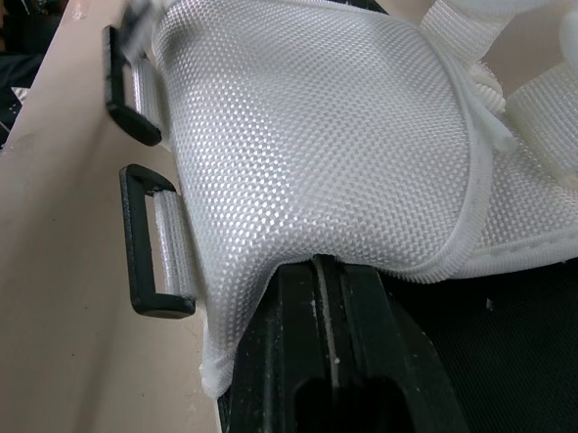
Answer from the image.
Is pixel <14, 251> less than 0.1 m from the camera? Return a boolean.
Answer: False
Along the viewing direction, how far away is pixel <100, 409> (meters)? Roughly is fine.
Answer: 0.10 m
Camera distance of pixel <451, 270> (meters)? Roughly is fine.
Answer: 0.08 m
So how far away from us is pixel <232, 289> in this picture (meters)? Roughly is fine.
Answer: 0.07 m
